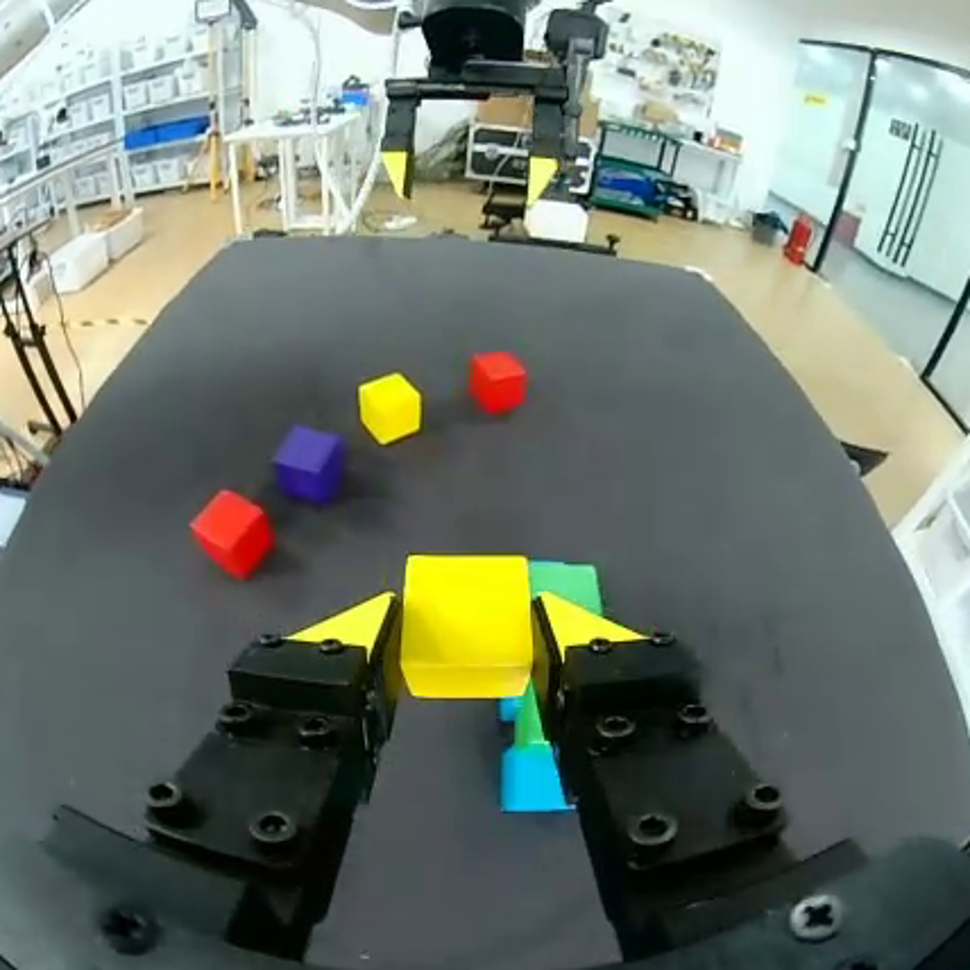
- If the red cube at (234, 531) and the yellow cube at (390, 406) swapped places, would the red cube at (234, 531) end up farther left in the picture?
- no
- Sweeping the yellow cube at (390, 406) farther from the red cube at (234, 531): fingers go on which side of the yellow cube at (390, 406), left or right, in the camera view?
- left
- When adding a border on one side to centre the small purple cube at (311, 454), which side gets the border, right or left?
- left
